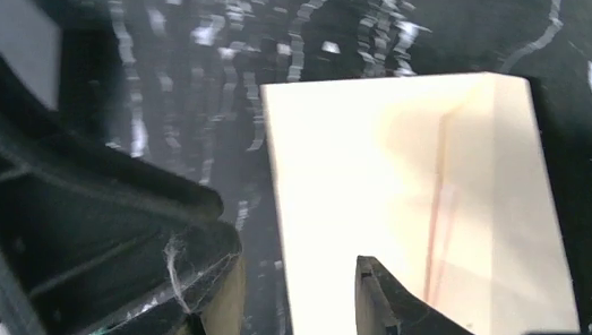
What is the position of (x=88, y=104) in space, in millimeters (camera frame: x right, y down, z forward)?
(-148, -44, 363)

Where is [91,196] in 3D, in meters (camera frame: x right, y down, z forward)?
(-0.073, 0.011, 0.178)

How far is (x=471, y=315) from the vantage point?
0.193m

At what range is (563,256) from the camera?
16.5 cm

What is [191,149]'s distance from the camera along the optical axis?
0.295m

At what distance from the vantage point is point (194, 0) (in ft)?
0.868

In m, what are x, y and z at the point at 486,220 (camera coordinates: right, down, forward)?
(0.072, 0.020, 0.181)

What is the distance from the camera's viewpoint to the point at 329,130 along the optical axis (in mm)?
222

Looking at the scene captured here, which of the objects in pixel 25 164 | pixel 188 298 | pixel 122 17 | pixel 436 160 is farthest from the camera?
pixel 122 17

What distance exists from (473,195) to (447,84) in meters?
0.043

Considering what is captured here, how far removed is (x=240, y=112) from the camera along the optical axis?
260 mm

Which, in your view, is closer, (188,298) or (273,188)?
(188,298)

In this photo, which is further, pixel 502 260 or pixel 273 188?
pixel 273 188

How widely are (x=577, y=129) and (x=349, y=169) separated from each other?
94 millimetres

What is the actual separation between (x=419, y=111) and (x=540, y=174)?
0.051 m

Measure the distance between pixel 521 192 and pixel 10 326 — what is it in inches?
7.17

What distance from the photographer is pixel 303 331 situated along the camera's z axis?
10.41 inches

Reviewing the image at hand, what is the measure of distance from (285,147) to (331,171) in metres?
0.029

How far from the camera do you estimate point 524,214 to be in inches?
6.73

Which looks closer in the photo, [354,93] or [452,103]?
[452,103]

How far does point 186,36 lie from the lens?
27.5 cm

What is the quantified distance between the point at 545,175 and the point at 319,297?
13.0 centimetres

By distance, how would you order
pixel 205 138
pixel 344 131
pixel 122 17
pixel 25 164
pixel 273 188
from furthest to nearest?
pixel 122 17
pixel 205 138
pixel 273 188
pixel 344 131
pixel 25 164
